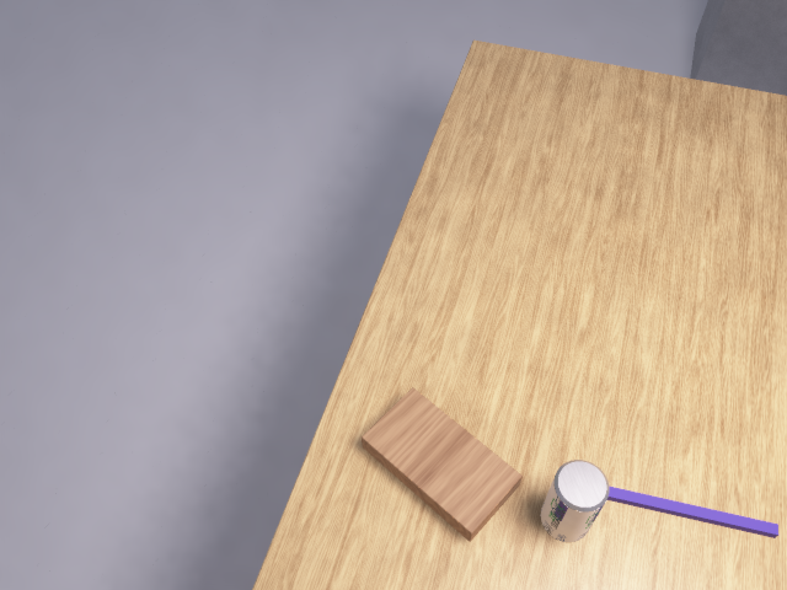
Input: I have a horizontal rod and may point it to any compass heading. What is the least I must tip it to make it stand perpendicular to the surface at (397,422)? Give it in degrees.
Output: 90 deg
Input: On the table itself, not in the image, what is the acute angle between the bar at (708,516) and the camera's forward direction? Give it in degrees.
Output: 75 deg
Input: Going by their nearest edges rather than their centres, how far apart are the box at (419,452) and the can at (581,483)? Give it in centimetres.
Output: 4 cm
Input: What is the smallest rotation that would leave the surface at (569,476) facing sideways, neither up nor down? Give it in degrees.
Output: 90 deg
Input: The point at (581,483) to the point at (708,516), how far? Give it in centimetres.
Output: 22 cm
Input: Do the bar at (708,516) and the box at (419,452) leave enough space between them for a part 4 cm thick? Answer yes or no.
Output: yes
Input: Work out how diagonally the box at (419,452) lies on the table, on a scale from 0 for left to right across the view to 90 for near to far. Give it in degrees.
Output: 43 deg
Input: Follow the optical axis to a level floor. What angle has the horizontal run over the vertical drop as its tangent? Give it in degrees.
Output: 36 deg
